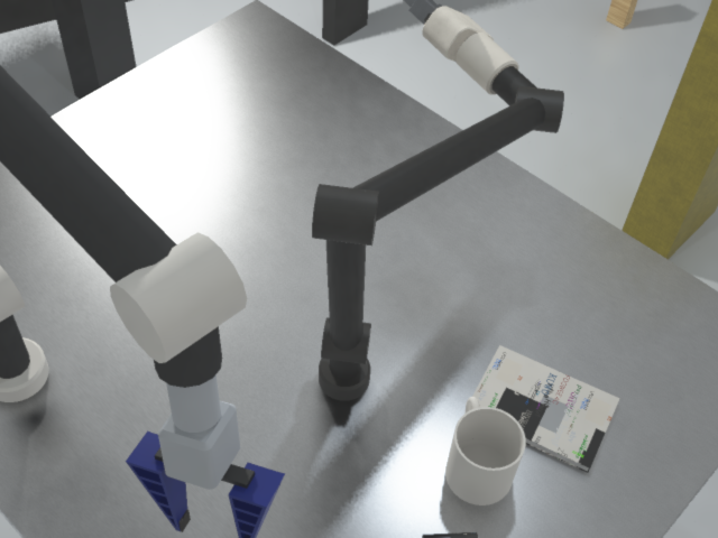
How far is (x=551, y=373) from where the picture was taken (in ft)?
4.559

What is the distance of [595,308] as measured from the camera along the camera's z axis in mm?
1485

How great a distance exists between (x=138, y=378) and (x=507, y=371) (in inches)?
21.03

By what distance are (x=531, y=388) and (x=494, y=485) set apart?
195 millimetres

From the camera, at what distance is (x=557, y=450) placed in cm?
131.2

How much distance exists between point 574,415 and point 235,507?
658 mm

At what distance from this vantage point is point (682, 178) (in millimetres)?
2324

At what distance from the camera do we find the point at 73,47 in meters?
2.664

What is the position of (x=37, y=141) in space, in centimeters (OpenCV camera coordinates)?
(-24.9, -9.9, 73.3)

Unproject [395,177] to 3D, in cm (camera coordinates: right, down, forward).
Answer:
(3.9, -9.8, 101.9)

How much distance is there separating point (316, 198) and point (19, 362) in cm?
58.9

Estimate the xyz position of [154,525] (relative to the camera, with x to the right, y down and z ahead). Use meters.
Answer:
(-0.266, 0.333, 1.231)

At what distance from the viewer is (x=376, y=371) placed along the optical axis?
1.395m

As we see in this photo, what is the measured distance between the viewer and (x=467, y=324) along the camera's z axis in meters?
1.455

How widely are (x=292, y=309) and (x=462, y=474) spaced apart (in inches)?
15.17

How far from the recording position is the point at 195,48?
6.038 ft

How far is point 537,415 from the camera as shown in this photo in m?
1.345
